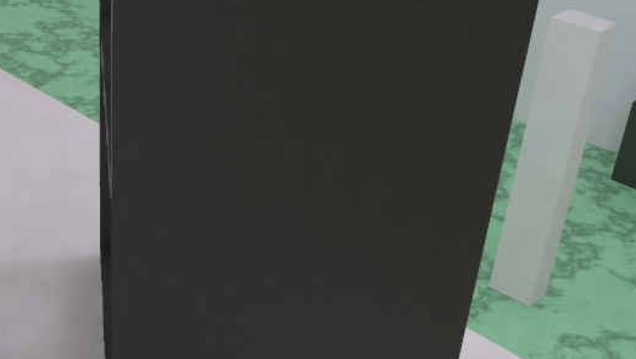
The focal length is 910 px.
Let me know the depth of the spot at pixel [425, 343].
0.511 meters.
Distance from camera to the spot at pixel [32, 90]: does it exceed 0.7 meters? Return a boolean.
True
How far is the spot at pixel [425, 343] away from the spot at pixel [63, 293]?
0.337 meters.
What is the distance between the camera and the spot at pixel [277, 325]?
0.482 meters.
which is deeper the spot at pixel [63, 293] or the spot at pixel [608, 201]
The spot at pixel [608, 201].
